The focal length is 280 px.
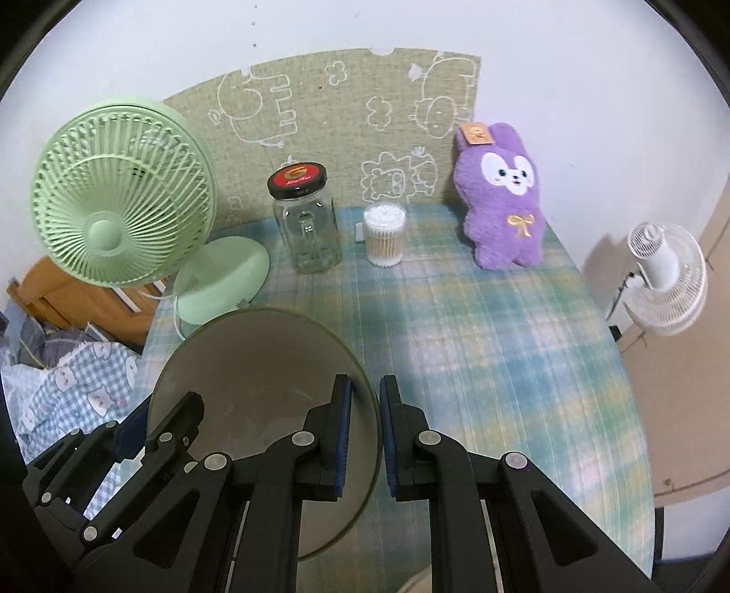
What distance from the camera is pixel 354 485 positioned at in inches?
3.93

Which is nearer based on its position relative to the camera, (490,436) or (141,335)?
(490,436)

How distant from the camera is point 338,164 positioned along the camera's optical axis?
0.391 meters

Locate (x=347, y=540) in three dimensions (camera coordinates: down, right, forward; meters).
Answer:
(0.214, -0.015, 0.200)

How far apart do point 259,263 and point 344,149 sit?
21.4cm

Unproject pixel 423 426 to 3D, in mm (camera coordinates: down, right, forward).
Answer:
(38, 20, 86)

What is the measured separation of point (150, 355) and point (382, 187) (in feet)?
1.481

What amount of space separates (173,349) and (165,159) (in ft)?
0.891

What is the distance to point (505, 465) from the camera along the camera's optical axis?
0.208 feet

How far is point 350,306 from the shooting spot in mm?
354

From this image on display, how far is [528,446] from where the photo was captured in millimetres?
235

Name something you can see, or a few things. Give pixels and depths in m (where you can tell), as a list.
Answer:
- purple plush (502,195): 0.316 m
- green desk fan (123,218)
- bowl (256,361): 0.152 m
- white fan (662,273)

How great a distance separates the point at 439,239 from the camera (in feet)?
1.368

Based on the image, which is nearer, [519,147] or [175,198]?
[175,198]

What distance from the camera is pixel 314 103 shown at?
304mm

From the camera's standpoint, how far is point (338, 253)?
0.380 metres

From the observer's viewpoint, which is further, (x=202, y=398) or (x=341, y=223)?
(x=341, y=223)

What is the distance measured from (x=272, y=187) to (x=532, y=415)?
0.386 metres
